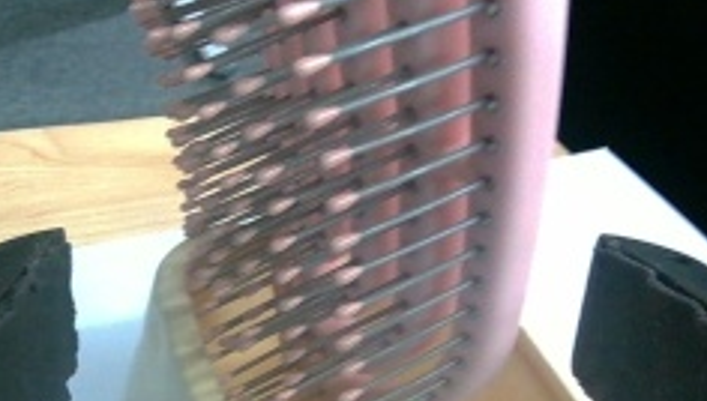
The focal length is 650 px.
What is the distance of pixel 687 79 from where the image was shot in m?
0.843

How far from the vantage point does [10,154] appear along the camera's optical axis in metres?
0.296

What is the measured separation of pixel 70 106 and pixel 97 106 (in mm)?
52

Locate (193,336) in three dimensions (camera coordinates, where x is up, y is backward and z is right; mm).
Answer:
(-25, -113, -29)

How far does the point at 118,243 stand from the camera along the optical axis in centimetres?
26.0

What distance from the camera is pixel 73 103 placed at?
3.994 feet

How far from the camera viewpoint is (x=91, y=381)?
8.37 inches

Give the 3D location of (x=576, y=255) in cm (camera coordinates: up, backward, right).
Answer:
(-3.2, -37.9, 12.2)

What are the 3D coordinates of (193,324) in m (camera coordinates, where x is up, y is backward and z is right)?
(-0.023, -0.116, -0.029)

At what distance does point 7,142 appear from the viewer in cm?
30.1

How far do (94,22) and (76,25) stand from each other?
0.155 feet

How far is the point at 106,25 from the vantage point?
142.9 cm

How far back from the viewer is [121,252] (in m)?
0.257

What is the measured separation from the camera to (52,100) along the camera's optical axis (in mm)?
1200
